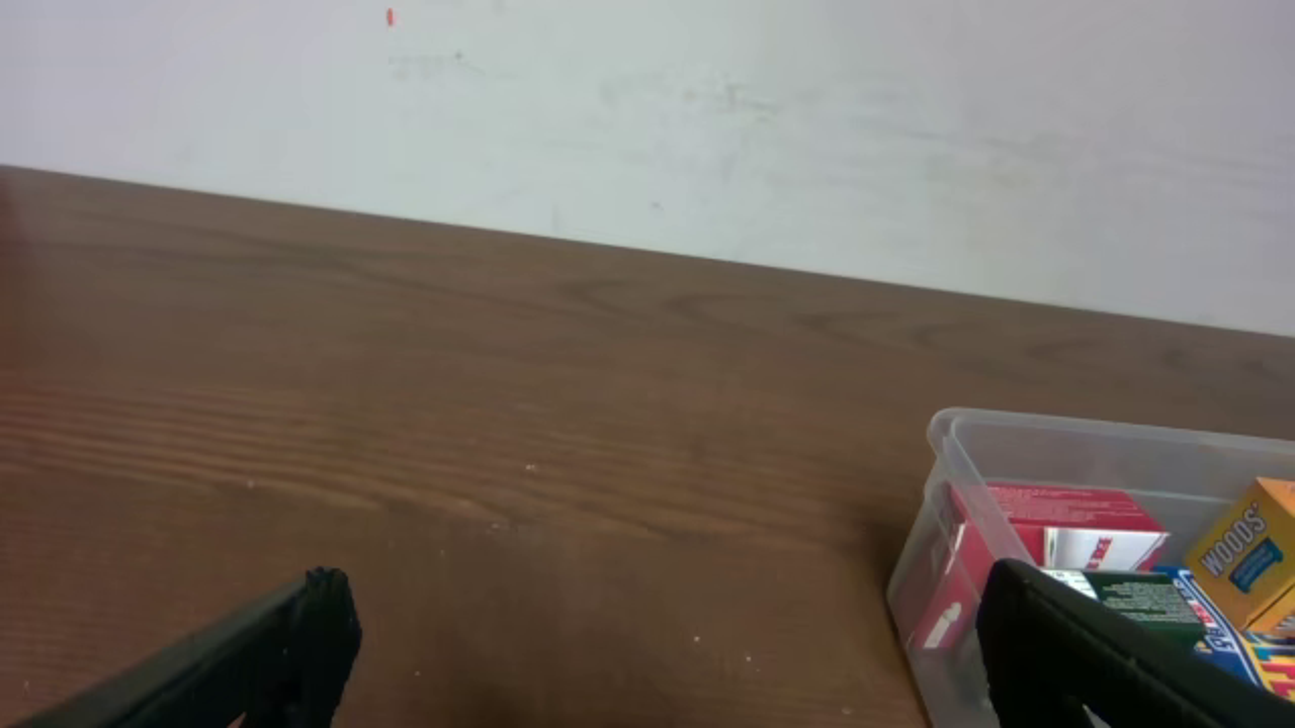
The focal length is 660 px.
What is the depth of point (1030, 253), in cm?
61.4
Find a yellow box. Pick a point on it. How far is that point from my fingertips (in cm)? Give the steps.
Where the fingertips would meet: at (647, 598), depth ≈ 9.5 cm
Yellow box: at (1243, 553), depth ≈ 28.4 cm
Forward = object depth - fingertip depth = 28.4 - 9.5 = 18.9 cm
Right of the fingertips ≈ 25.9 cm
Down from the fingertips ≈ 4.8 cm
Total distance = sqrt(forward^2 + right^2 + down^2) = sqrt(18.9^2 + 25.9^2 + 4.8^2) = 32.4 cm
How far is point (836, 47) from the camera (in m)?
0.52
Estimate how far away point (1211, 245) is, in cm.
61.0
